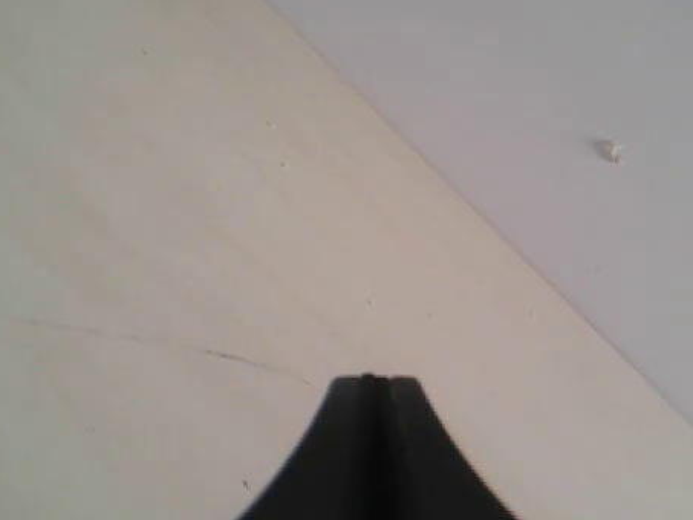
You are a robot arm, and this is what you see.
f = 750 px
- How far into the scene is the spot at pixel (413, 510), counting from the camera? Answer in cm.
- around 8.0 centimeters
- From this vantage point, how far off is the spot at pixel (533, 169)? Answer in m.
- around 0.647 meters
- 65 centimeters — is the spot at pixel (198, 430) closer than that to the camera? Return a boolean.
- true
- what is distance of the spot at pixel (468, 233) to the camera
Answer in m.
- around 0.642 meters
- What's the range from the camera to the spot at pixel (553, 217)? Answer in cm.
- around 66.6 centimeters
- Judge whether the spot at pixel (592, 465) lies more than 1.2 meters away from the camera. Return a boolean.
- false
